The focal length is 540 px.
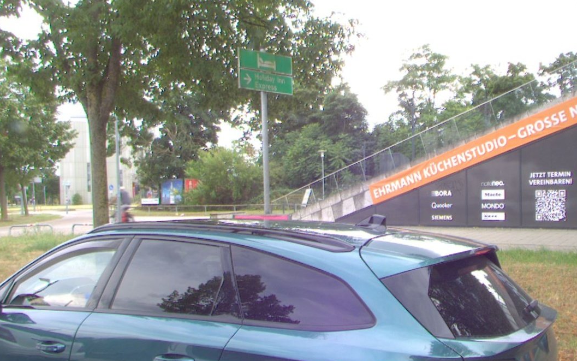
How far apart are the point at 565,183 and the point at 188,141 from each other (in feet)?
160

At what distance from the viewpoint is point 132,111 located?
9.12m

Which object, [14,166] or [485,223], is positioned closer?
[485,223]

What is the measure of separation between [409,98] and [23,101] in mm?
34286

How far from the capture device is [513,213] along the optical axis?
58.6ft

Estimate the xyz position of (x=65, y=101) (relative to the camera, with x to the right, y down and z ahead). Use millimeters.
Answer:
(-4129, -1408, 10701)

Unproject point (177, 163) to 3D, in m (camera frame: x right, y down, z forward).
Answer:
(-11.82, -1.77, 60.07)

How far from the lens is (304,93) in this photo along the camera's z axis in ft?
28.7

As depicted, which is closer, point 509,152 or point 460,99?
point 509,152

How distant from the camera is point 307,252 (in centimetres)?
234

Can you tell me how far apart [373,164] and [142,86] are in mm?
45516

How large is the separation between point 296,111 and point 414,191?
1232cm

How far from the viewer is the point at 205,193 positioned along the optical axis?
176 feet

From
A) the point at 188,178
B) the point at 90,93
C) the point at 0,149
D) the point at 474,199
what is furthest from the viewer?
the point at 188,178

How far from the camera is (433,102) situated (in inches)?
2107

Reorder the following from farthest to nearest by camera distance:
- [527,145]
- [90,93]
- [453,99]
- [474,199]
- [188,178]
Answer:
1. [188,178]
2. [453,99]
3. [474,199]
4. [527,145]
5. [90,93]

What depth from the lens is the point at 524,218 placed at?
1760cm

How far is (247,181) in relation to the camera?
55.2 metres

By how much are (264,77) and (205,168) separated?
48487 millimetres

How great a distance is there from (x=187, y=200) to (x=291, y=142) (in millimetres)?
12523

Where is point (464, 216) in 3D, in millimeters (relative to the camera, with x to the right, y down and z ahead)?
(6495, 1278, 19127)

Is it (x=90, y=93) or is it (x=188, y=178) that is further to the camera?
(x=188, y=178)

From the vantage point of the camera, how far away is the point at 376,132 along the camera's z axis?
5365 centimetres
